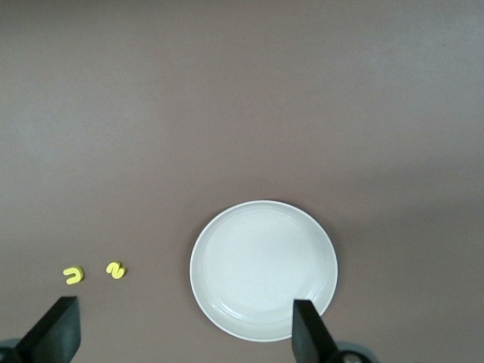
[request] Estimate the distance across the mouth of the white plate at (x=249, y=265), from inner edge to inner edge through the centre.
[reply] 18.7 centimetres.
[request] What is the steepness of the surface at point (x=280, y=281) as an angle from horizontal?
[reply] 2 degrees.
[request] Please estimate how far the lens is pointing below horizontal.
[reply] 83 degrees.
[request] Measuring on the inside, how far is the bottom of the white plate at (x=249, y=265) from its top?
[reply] 1.5 centimetres.
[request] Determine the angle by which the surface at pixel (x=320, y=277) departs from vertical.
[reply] 63 degrees.
